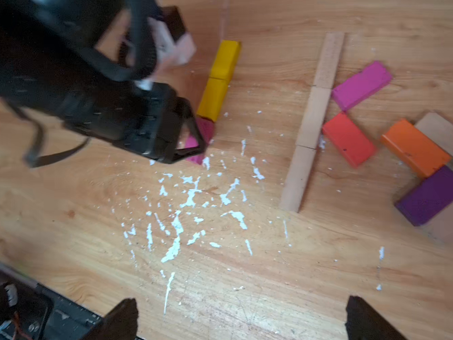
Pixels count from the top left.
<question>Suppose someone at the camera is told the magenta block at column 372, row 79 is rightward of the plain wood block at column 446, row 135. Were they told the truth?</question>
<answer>no</answer>
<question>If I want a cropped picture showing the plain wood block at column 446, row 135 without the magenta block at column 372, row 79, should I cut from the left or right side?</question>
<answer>left</answer>
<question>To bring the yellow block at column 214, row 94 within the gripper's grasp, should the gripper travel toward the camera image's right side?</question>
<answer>no</answer>
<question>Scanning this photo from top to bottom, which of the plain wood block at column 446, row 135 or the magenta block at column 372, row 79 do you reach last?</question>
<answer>the plain wood block</answer>
